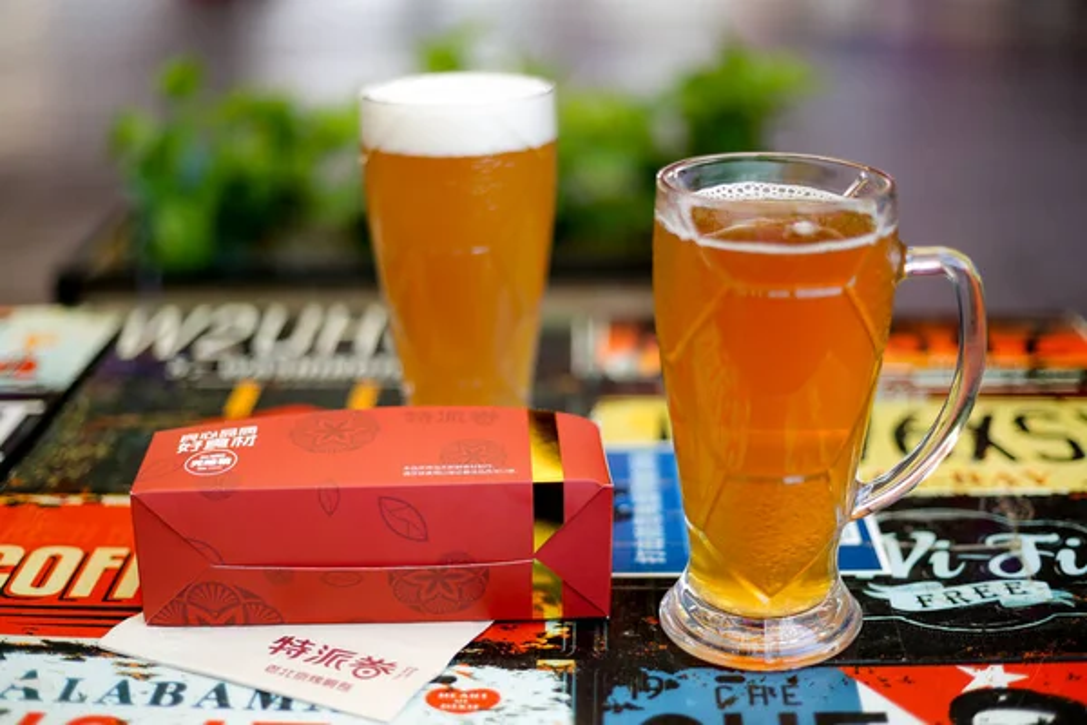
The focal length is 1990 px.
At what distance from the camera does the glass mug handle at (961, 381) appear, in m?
0.714 m or so.

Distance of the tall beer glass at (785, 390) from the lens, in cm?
I'd estimate 69.5 cm.

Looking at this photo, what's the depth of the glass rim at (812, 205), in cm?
67.9 cm or so.

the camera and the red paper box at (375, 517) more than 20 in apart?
yes

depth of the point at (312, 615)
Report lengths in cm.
71.7 cm or so.

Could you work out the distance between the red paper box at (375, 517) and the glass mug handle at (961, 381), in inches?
The distance is about 8.5 in.

